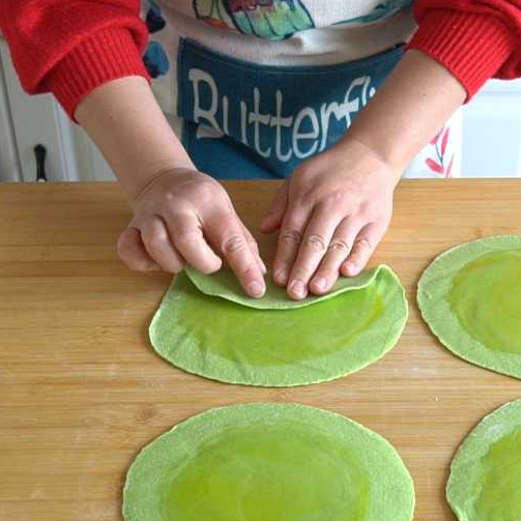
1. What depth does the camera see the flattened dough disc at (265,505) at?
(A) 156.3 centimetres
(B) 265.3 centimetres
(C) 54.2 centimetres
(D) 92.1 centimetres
D
